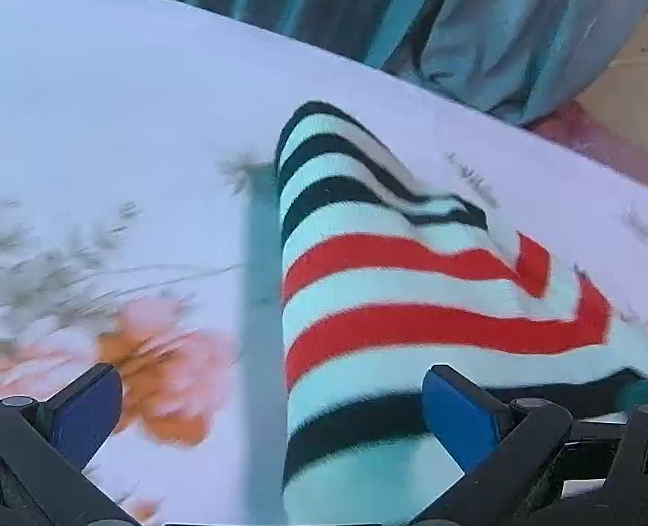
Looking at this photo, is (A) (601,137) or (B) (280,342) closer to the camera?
(B) (280,342)

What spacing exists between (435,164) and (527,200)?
93 mm

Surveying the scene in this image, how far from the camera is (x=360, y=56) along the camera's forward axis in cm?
147.3

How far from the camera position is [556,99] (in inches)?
56.64

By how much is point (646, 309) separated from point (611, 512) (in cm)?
42.1

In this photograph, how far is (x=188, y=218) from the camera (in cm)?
28.2

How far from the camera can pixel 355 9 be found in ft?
4.571

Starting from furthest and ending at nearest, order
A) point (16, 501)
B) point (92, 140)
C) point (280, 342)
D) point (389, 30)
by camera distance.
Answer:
point (389, 30)
point (92, 140)
point (280, 342)
point (16, 501)

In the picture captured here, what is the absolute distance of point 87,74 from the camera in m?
0.333

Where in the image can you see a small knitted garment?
(370, 311)

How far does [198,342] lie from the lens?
233mm

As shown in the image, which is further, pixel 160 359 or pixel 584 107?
pixel 584 107

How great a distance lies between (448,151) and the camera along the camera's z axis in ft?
1.479

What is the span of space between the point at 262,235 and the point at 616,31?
1.452 m

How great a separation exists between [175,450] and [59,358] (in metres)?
0.058

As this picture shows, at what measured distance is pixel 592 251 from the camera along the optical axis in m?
0.438

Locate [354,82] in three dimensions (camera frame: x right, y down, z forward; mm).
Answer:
(29, -158, 475)

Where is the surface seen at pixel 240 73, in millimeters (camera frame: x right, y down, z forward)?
(-63, -146, 411)
